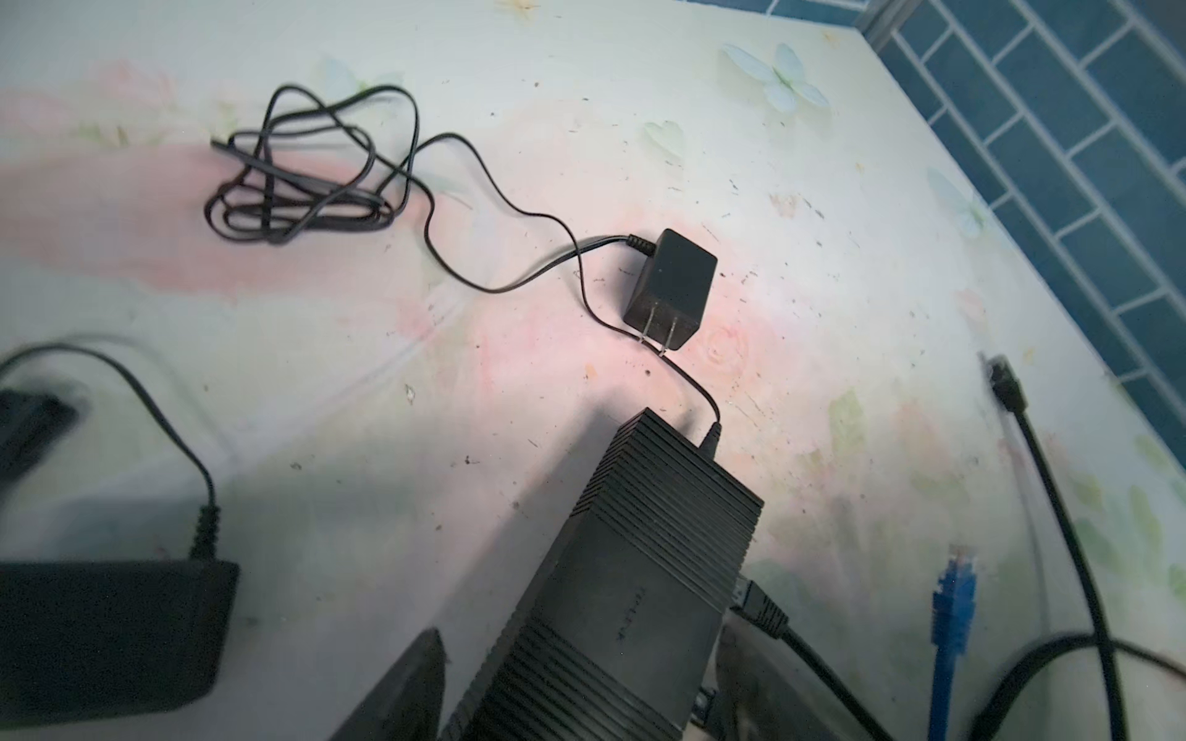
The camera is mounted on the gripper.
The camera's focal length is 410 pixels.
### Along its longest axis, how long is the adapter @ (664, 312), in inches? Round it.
2in.

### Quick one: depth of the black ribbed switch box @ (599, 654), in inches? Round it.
5in.

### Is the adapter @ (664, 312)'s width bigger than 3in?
No.

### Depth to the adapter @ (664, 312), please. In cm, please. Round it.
21cm.

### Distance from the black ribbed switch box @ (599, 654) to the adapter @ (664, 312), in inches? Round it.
6in.

